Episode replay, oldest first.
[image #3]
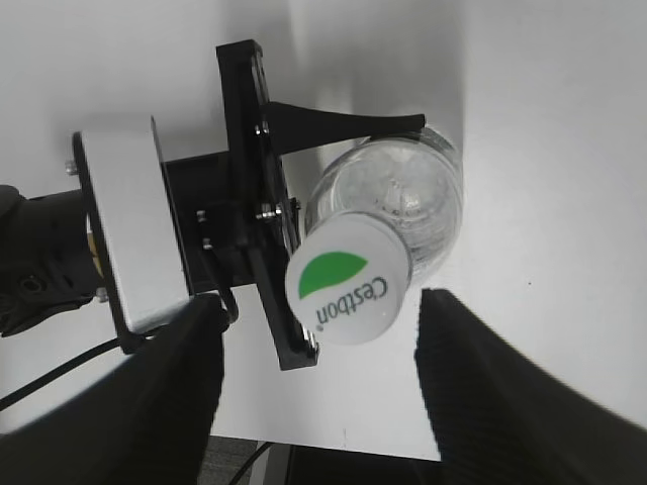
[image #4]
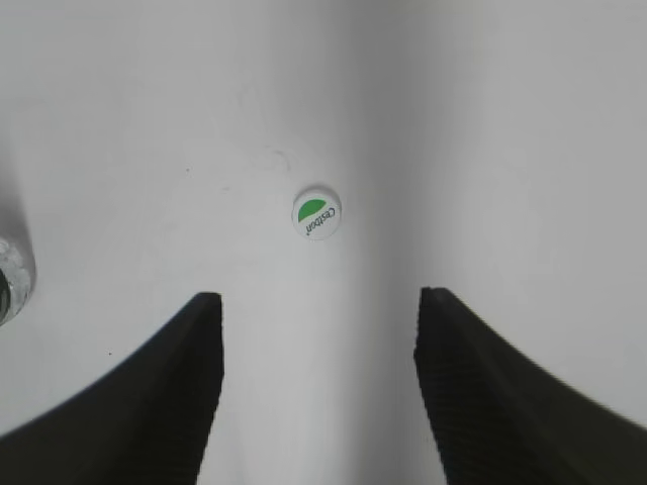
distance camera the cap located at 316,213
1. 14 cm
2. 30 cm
2
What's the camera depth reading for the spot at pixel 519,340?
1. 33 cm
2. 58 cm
1
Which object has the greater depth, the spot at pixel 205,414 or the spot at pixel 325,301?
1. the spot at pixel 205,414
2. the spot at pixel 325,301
2
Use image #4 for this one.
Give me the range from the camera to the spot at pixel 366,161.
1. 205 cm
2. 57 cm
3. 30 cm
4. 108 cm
3
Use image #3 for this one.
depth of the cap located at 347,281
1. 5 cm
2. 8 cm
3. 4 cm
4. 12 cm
4
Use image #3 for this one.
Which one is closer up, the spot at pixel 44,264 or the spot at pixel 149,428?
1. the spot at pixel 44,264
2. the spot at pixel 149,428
2
